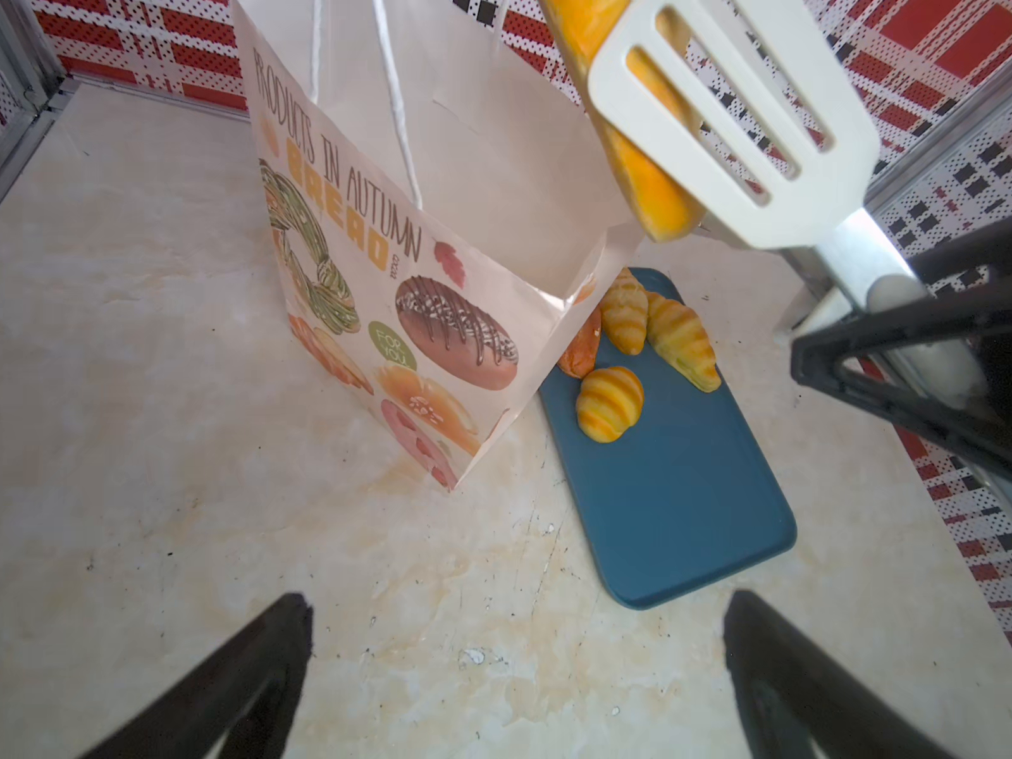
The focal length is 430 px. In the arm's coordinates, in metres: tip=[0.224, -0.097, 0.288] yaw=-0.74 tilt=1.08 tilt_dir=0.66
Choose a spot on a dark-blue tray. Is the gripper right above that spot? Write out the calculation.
Dark-blue tray: at (690, 501)
Going straight down, the gripper lands at: (398, 663)
Gap right in the image ≈ 0.291 m
Gap up in the image ≈ 0.138 m
Image right, in the arm's axes = (cos(yaw), sin(yaw)) = (cos(-0.74), sin(-0.74)) = (0.738, -0.674)
Image up, in the arm's axes = (-sin(yaw), cos(yaw)) = (0.674, 0.738)
Move = gap right * image right + gap up * image up = 0.291 * (0.738, -0.674) + 0.138 * (0.674, 0.738) = (0.308, -0.094) m
Goal = tip + move = (0.224, -0.097) + (0.308, -0.094) = (0.532, -0.191) m
Distance to move = sqrt(0.308^2 + (-0.094)^2) = 0.322 m
Lined up (within 0.02 m)? 0.322 >= 0.02, so no
